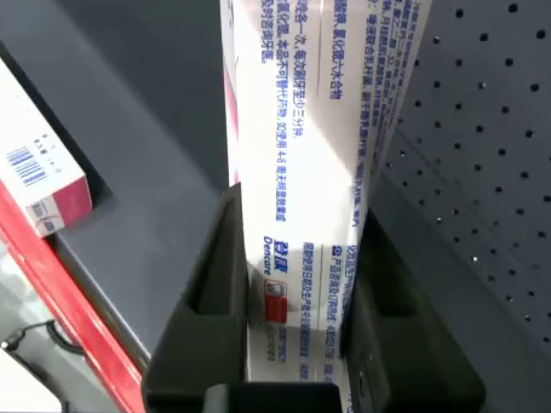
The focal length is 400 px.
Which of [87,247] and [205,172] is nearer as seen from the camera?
[87,247]

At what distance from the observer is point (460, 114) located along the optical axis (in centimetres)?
32.8

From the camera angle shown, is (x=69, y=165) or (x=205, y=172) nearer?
(x=69, y=165)

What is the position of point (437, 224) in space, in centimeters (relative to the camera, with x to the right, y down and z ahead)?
(16.4, 1.9, 40.8)

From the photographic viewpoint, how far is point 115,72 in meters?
0.363

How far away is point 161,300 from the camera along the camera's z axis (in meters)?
0.302

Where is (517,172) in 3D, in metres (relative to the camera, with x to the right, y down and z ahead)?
(0.195, -0.027, 0.327)

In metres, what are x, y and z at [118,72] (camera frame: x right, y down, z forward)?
(-0.147, -0.126, 0.364)

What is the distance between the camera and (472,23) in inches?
11.11

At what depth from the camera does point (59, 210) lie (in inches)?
11.08

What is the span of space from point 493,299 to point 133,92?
1.345 feet

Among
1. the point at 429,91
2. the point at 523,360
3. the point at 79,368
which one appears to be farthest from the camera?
the point at 79,368

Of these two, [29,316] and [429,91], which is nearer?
[429,91]

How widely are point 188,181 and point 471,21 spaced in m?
0.247

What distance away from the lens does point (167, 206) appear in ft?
1.083

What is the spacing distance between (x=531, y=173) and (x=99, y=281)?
1.130 ft

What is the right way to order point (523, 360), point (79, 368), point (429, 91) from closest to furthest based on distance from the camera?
point (429, 91) → point (523, 360) → point (79, 368)

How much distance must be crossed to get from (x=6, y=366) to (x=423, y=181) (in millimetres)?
926

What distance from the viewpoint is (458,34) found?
0.960 feet

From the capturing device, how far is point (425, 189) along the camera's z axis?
39.4 centimetres

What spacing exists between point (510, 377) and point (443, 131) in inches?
9.65

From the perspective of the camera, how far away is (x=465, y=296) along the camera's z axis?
1.311ft

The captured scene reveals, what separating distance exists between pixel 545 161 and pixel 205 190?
0.886 ft
